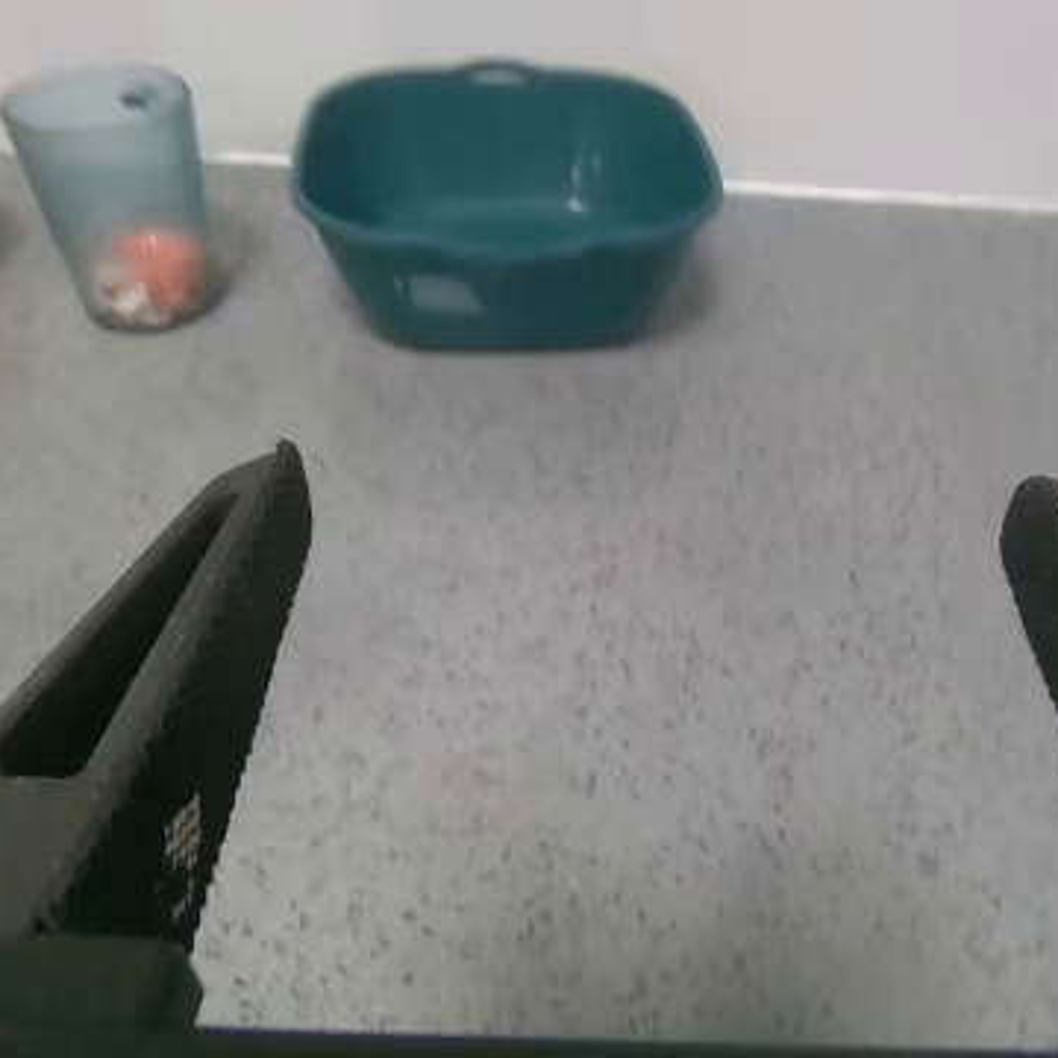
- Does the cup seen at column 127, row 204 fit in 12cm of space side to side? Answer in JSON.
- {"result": true}
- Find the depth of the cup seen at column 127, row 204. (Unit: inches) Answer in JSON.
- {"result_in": 17.6}
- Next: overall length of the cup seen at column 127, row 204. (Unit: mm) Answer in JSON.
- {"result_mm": 130}
